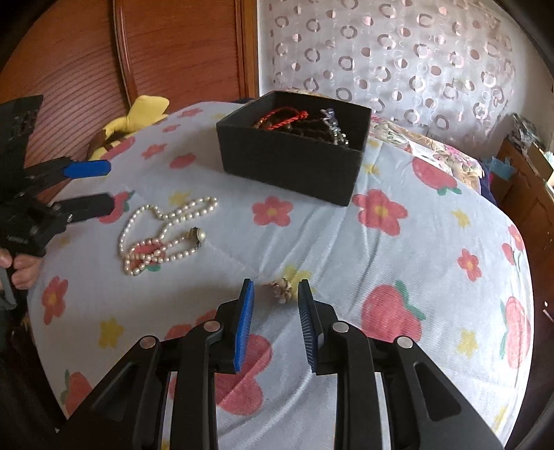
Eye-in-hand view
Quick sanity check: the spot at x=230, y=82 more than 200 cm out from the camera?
No.
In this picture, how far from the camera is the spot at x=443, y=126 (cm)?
Its depth is about 124.4 cm.
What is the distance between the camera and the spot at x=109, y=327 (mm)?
About 108 mm.
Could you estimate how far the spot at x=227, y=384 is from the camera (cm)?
9.5 cm from the camera.
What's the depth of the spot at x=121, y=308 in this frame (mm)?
Depth: 119 mm.
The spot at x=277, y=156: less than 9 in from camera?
Yes.
